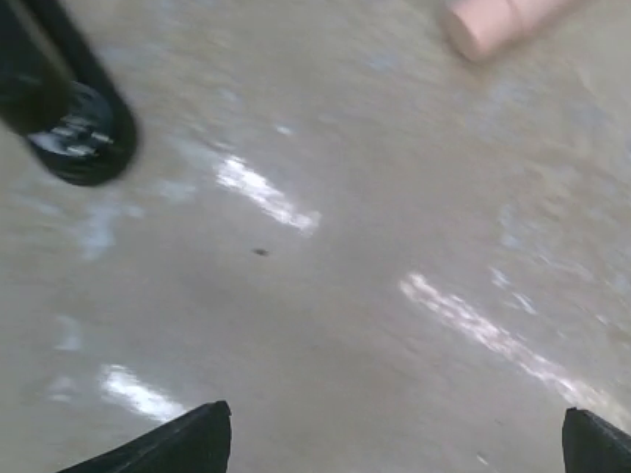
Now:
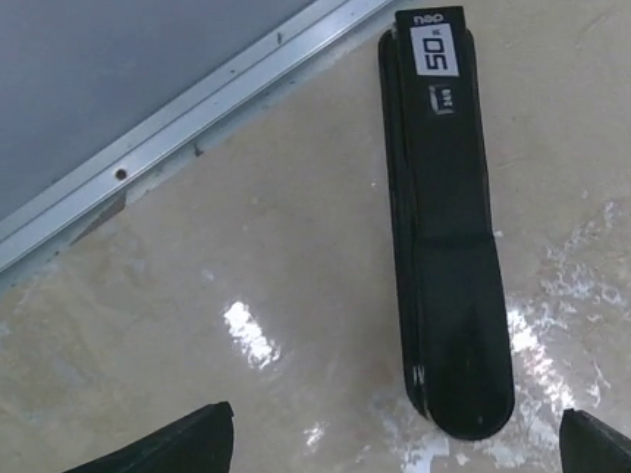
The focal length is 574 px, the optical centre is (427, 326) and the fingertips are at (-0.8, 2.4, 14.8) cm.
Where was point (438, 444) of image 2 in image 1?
[105, 208]
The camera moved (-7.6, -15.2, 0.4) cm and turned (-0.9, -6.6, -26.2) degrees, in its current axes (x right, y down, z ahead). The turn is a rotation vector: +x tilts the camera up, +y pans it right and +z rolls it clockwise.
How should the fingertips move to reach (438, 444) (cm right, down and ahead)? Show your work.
In image 1: (105, 208)
Lens distortion: small
With the camera's turn undone = (105, 208) rotated by (0.9, 6.6, 26.2) degrees = (265, 95)
Shift in y = 95 − 444 = -349 px
Pixels from centre = 95 − 326 = -231 px
Depth = (focal length × move down − pixels from centre × move ahead) / shift = (574 × (-15.2) − (-231) × 0.4) / (-349) = (-8724.8 − (-92.4)) / (-349) = -8632.4 / (-349) = 24.7 cm
Right of the camera = (x − centre x) × depth / focal length = (438 − 427) × 24.7 / 574 = 0.5 cm
Down from the camera = (y − centre y) × depth / focal length = (444 − 326) × 24.7 / 574 = 5.1 cm
From the fingertips = (right, down, depth) − fingertips = (0.5, 5.1, 24.7) − (-0.8, 2.4, 14.8) = (1.3, 2.7, 9.9) cm
Between the fingers? no
